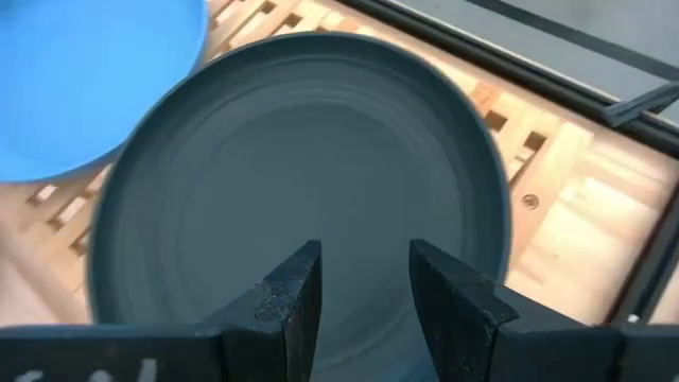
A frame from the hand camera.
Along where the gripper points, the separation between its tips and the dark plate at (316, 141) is 0.088 m.
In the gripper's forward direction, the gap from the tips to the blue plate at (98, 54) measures 0.171 m.
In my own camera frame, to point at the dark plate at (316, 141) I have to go up.
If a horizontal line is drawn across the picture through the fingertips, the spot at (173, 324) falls below it.
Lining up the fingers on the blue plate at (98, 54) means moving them 0.183 m left and 0.063 m up.
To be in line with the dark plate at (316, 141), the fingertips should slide 0.021 m left.
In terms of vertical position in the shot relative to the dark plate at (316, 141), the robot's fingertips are further down.
